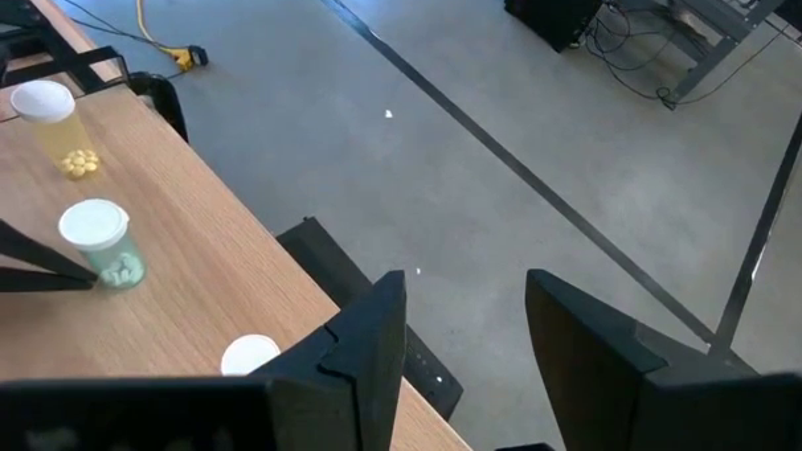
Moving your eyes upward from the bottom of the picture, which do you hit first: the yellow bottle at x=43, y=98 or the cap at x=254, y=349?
the cap
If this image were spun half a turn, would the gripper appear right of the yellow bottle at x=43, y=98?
no
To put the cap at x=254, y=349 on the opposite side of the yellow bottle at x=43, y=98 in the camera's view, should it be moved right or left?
left
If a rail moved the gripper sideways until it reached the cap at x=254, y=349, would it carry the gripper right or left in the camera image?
left
